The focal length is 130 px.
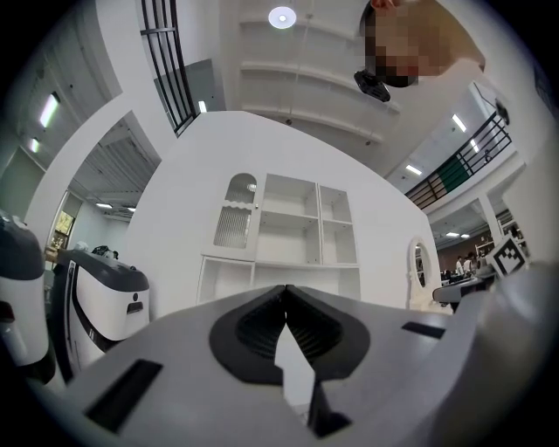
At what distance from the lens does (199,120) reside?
1691 millimetres

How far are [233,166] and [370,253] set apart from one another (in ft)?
5.40

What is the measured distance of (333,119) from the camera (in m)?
4.01

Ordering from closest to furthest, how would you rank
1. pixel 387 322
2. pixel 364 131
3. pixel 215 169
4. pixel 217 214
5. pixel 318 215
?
pixel 387 322 → pixel 217 214 → pixel 318 215 → pixel 215 169 → pixel 364 131

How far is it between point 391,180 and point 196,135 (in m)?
6.69

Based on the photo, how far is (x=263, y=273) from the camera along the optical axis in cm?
93.6

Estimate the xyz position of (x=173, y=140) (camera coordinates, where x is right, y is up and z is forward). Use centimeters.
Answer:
(-154.9, 116.8, 138.1)

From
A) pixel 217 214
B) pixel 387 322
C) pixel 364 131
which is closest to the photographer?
pixel 387 322

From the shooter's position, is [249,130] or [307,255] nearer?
[307,255]

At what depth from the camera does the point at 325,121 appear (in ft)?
13.12

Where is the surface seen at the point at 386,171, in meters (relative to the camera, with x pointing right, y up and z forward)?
(4.200, 2.071, 4.314)

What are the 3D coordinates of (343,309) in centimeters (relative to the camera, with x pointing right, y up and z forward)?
(3.7, -5.3, 6.7)

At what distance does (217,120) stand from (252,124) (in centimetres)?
62.9

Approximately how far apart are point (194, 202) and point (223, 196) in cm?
51.8

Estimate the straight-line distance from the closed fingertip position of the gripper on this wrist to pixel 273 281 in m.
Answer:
0.90

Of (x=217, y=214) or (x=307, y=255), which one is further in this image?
(x=307, y=255)

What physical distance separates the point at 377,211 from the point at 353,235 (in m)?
0.78

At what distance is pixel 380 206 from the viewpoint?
1397 mm

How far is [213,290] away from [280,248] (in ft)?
1.89

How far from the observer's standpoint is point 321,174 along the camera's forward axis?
142.9 cm

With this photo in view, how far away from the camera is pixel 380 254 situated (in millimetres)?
1128

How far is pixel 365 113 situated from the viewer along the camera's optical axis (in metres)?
3.49

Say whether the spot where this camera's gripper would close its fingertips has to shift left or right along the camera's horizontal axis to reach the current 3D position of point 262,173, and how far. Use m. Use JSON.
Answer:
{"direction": "left", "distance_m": 0.151}

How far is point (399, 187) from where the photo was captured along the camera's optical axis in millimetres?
4755

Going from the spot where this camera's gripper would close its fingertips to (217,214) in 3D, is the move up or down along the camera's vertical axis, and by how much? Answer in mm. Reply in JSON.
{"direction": "up", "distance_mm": 104}

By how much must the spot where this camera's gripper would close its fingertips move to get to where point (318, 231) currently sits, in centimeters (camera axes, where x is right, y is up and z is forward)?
(23.2, -0.7, 74.7)

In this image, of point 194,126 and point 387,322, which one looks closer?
point 387,322
